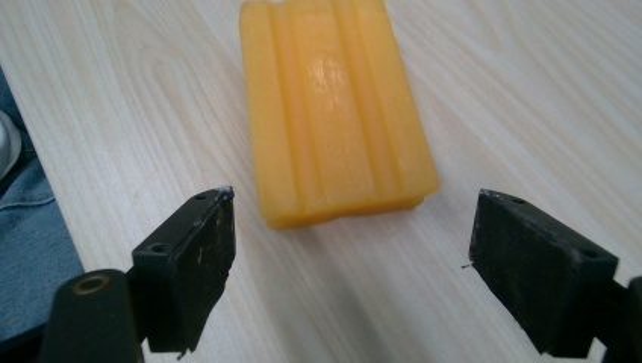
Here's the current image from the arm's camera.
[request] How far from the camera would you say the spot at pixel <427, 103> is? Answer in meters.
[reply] 0.17 m.
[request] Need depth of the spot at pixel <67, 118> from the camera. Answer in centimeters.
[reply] 17 cm.
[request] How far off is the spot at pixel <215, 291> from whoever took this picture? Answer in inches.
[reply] 3 in.
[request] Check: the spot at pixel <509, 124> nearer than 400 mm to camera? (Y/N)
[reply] Y.
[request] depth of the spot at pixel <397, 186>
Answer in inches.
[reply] 5 in.
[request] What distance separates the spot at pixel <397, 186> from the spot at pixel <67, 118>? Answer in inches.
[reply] 7 in.
